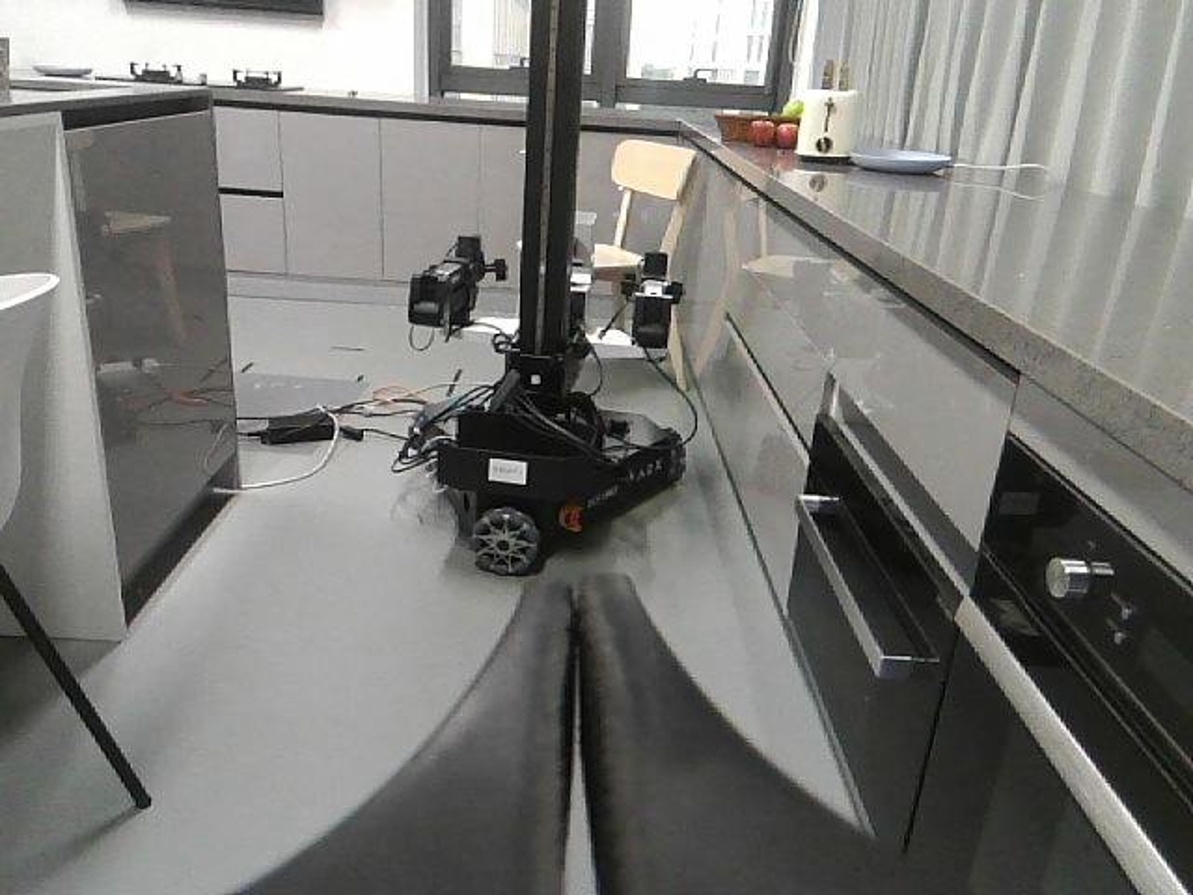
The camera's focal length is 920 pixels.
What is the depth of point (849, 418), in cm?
136.5
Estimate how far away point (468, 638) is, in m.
1.72
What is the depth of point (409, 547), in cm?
203.1
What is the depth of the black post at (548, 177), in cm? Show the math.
Actual span ≈ 10.7 cm
Opposite edges: (526, 177), (574, 179)
Span in pixels = √((574 - 526)² + (179 - 177)²) = 48 px
Depth = focal length · actual span / span in pixels = 920 · 10.7 / 48 = 205.1 cm
